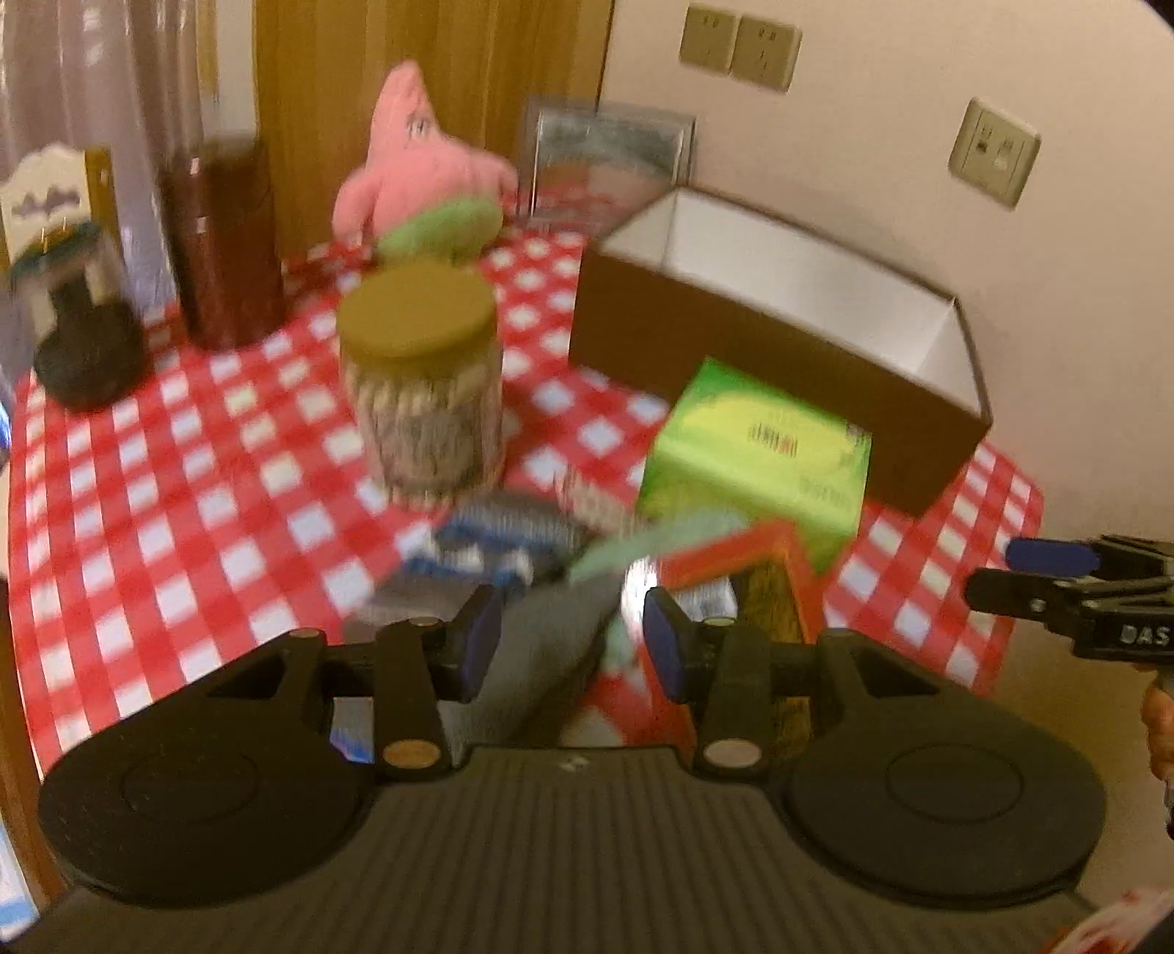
<question>Drawing a vertical divider line midway between the green tissue pack and the round jar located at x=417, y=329, which side of it is the green tissue pack on, left or right? Answer in JSON.</question>
<answer>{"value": "right"}</answer>
<question>Is the round jar's pixel column index in the image lower than the green tissue pack's? Answer in JSON.</question>
<answer>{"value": "yes"}</answer>
